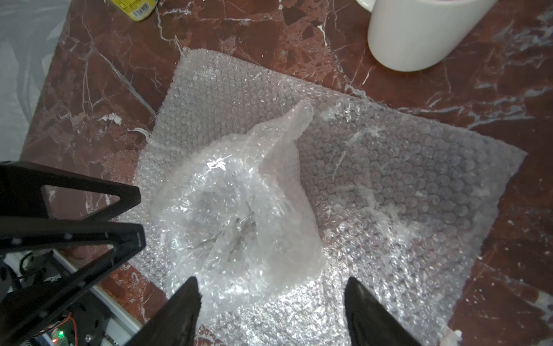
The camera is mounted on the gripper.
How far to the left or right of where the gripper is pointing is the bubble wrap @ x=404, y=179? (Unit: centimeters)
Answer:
13.3 cm right
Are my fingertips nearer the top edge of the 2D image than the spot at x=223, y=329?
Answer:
yes
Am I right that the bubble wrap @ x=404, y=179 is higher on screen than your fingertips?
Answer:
yes
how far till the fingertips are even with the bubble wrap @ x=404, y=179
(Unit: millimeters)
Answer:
111 mm
